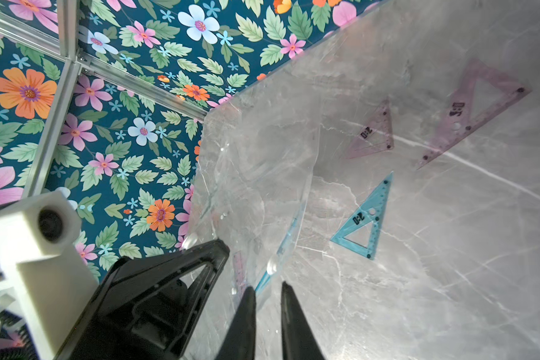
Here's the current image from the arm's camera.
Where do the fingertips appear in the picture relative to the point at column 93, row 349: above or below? above
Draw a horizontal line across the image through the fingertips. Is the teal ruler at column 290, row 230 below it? no
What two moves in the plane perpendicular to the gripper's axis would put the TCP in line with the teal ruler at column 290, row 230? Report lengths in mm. right by 51 millimetres; down by 166 millimetres
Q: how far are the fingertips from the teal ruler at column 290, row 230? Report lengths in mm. 302 millimetres
